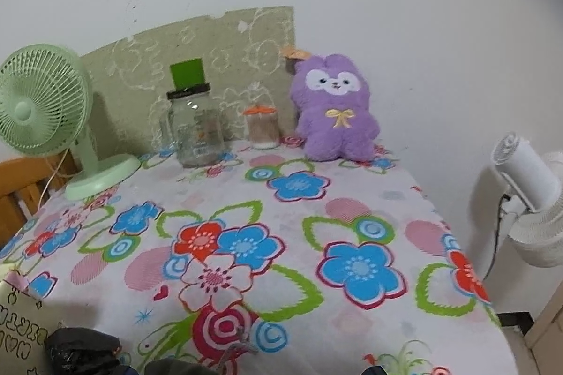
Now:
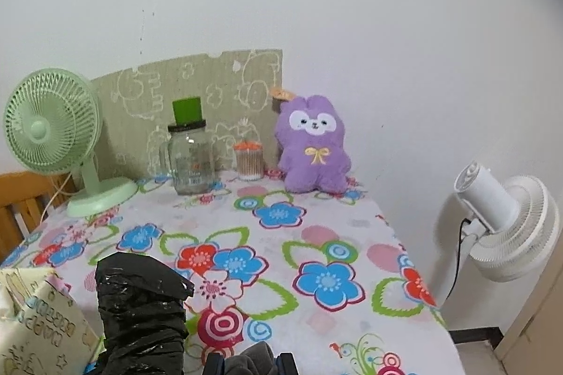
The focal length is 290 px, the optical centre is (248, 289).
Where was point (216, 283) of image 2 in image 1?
[219, 272]
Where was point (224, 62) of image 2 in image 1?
[228, 22]
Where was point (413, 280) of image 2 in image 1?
[462, 266]
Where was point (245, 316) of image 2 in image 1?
[254, 316]
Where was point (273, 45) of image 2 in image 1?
[282, 4]
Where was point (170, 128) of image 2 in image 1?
[170, 94]
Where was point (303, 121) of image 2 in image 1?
[322, 80]
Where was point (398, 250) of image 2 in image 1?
[440, 228]
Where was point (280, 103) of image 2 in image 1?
[295, 63]
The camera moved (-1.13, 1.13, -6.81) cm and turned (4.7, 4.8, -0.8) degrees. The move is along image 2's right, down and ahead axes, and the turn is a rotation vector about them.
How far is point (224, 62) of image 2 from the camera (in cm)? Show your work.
Same point in image 1: (228, 22)
Lens distortion: too large to triangulate
Estimated depth ≈ 46.4 cm
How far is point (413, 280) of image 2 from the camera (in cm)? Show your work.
Same point in image 1: (462, 266)
Lens distortion: too large to triangulate
Estimated depth ≈ 31.3 cm
